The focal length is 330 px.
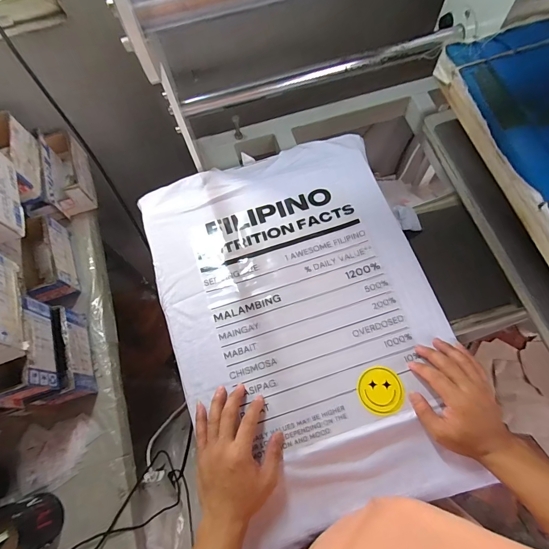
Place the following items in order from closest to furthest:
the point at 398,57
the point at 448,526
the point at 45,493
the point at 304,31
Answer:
the point at 448,526 < the point at 45,493 < the point at 398,57 < the point at 304,31

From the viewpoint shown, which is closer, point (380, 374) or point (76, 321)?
point (380, 374)

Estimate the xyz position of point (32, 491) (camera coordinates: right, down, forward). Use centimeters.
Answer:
(-41.9, 37.8, 56.1)

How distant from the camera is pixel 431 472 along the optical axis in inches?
17.00

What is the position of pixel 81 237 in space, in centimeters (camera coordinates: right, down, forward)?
(-42.3, -7.7, 75.4)

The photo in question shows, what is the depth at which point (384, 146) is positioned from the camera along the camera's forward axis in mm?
1295

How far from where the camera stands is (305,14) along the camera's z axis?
0.775m

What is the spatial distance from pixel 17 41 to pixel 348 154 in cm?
57.8

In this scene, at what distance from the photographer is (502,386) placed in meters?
1.326

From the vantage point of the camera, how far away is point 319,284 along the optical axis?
531mm

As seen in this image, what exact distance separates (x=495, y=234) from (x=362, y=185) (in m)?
0.244

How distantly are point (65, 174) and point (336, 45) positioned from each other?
0.692 meters

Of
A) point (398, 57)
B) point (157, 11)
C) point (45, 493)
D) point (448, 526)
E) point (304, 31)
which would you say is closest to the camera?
point (448, 526)

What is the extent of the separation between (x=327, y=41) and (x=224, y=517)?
936mm

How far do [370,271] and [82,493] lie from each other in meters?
0.614

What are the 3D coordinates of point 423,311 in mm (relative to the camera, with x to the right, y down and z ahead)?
(230, 59, 505)

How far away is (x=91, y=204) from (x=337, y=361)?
24.77 inches

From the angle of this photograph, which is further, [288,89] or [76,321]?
[288,89]

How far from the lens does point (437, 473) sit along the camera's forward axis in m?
0.432

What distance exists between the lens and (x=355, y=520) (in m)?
0.372

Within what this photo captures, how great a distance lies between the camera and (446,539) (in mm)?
275

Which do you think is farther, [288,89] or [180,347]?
[288,89]

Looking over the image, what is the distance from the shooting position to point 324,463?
42.9 cm
